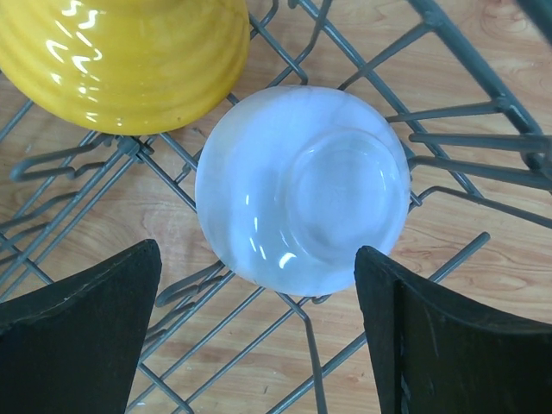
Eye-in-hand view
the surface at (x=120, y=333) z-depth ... 4 inches
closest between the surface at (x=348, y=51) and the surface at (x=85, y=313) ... the surface at (x=85, y=313)
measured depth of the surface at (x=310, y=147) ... 6 inches
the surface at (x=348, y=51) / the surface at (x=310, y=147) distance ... 2 inches
